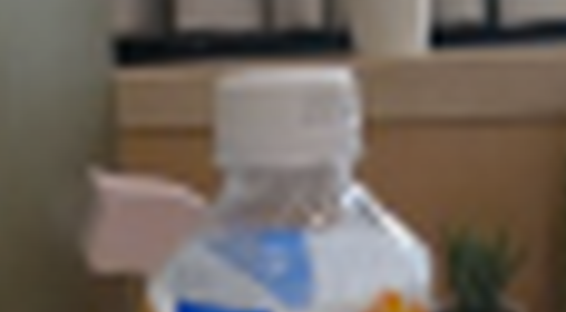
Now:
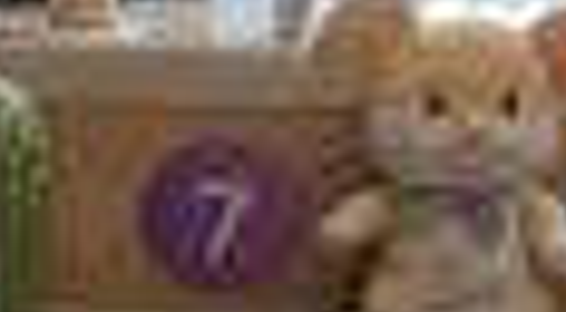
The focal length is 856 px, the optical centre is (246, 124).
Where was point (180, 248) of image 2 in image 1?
out of view
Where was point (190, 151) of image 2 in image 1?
out of view
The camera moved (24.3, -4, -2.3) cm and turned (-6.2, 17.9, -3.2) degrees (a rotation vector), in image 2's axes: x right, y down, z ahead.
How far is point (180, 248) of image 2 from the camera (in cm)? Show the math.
Same point in image 1: out of view, so can't triangulate
Depth ~ 61.2 cm
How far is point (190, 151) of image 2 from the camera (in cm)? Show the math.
Same point in image 1: out of view, so can't triangulate
Depth ~ 59.5 cm
